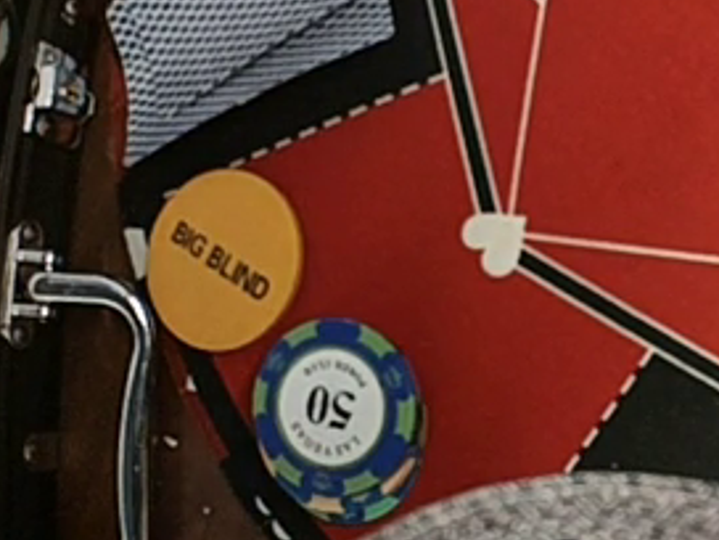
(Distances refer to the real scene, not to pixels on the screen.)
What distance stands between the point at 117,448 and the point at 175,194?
0.07 meters

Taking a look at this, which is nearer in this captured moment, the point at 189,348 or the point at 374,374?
the point at 374,374

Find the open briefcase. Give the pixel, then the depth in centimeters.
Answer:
(35,451), 25.0 centimeters

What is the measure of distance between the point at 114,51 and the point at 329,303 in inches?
4.32

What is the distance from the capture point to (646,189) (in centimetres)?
19.8

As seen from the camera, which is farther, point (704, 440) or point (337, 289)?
point (337, 289)

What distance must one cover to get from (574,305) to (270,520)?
9.6cm

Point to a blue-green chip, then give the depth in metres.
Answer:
(337, 416), 0.197 metres

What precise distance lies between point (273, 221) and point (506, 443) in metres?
0.08

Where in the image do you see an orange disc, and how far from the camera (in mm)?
[223, 260], 237 mm

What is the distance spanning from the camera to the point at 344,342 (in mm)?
199

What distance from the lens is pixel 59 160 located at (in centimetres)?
25.6

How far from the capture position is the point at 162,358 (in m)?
0.25

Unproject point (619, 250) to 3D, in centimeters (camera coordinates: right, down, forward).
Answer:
(6.0, -0.5, 19.9)

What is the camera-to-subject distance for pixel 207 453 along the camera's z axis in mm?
239

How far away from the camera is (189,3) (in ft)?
0.83

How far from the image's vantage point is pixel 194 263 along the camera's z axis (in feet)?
0.79

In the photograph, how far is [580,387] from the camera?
199 mm

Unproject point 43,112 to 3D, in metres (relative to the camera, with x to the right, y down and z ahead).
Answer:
(-0.093, -0.044, 0.246)

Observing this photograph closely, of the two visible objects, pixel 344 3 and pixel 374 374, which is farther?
pixel 344 3
